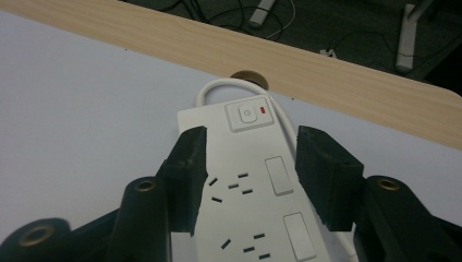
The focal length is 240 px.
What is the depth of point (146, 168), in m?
0.21
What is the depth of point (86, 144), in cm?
22.1
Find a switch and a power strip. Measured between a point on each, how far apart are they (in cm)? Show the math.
Switch: at (299, 236), depth ≈ 16.0 cm
Power strip: at (257, 226), depth ≈ 16.4 cm
Gap in the image plane ≈ 2.8 cm
Depth gap = 16.4 - 16.0 = 0.4 cm
Straight-line distance = sqrt(gap in the image plane^2 + depth gap^2) = sqrt(2.8^2 + 0.4^2) = 2.8 cm
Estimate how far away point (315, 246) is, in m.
0.16
